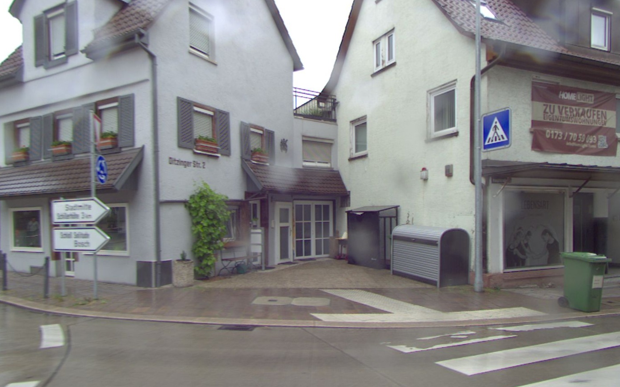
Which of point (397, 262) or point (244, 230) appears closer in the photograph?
point (397, 262)

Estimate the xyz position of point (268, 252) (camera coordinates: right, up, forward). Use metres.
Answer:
(-1.38, -1.88, 14.43)

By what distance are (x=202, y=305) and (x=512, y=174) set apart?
27.4 ft

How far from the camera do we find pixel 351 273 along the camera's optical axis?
40.0 ft

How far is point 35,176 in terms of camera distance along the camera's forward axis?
11756mm

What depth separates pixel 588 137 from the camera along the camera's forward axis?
12.5 m

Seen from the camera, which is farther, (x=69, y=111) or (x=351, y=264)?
(x=351, y=264)

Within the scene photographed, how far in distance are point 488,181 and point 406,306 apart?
388 cm

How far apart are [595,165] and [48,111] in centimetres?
1528

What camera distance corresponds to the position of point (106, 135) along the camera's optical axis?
10.9 metres

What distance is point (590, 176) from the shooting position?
479 inches

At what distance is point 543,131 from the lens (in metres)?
11.6

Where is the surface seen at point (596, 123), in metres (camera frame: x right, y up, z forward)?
(7.95, 1.84, 12.68)

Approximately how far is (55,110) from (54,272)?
4353 millimetres

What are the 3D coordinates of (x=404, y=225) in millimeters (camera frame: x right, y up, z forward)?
(2630, -873, 12415)

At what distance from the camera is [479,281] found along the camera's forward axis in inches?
405

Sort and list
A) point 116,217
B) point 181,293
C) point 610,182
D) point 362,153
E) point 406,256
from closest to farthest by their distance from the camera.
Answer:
point 181,293 → point 116,217 → point 406,256 → point 610,182 → point 362,153

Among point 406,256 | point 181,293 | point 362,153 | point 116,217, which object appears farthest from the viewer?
point 362,153

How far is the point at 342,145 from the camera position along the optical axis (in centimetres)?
1670

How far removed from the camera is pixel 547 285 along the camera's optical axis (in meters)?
11.4

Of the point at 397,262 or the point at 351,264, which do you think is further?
the point at 351,264

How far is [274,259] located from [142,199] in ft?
18.1

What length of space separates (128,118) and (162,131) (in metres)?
0.85
